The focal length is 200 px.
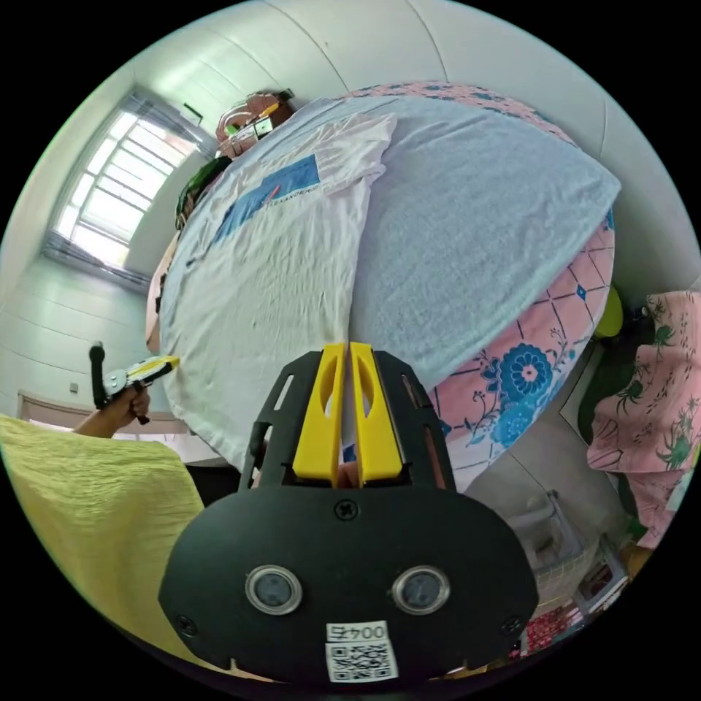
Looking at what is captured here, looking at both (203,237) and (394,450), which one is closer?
(394,450)

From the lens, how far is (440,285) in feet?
0.633

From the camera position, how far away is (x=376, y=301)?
219 millimetres

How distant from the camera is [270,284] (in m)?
0.295

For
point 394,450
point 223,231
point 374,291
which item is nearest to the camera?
point 394,450

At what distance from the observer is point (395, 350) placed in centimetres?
20.1

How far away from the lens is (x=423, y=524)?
41 mm

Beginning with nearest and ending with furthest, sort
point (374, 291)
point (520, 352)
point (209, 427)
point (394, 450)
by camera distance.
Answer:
point (394, 450) < point (520, 352) < point (374, 291) < point (209, 427)

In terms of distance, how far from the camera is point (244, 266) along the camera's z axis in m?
0.342

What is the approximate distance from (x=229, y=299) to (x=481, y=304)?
1.326 feet

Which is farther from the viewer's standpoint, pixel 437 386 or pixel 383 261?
pixel 383 261

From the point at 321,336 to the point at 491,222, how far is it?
0.245 m

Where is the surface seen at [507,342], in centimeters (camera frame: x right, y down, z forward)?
(14.7, -1.3, 16.1)

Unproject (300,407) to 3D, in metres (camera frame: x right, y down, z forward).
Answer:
(-0.021, 0.020, 0.079)

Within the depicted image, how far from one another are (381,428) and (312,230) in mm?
311

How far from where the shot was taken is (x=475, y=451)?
0.546 ft

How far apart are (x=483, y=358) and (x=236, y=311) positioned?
37.4cm

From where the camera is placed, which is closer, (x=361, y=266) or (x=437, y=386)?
(x=437, y=386)

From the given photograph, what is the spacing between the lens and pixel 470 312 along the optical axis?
17.7 cm

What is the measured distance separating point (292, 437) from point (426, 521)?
0.051 metres

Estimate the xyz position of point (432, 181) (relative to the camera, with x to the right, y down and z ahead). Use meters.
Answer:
(0.112, -0.246, 0.212)

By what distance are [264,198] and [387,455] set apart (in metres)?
0.561

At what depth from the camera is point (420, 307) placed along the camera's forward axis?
19.8 cm
